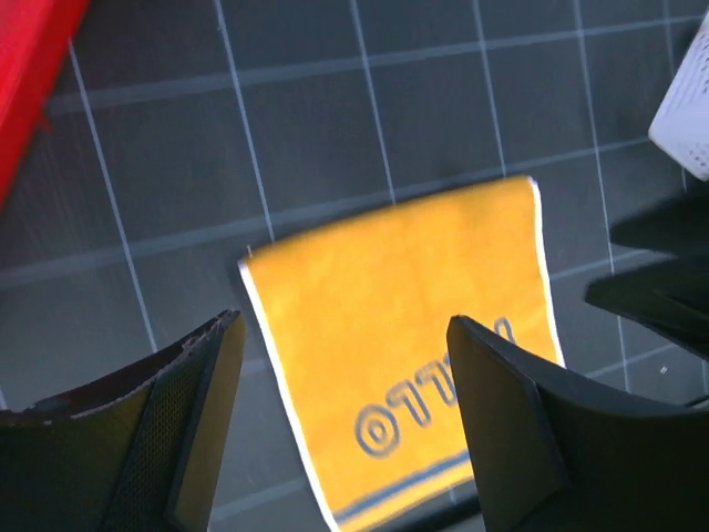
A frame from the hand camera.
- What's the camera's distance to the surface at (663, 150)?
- 17 inches.
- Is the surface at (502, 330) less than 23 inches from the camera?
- Yes.
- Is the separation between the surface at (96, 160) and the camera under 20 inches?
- Yes.
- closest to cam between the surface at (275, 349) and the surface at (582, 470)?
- The surface at (582, 470).
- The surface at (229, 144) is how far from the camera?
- 13 inches.
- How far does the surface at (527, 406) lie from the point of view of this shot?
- 3 inches.
